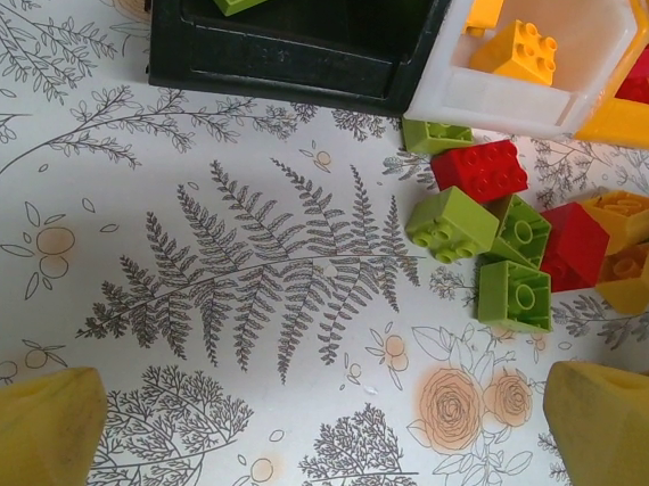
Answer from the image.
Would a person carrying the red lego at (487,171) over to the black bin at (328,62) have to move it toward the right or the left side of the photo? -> Left.
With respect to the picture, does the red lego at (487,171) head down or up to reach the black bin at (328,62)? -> Up.
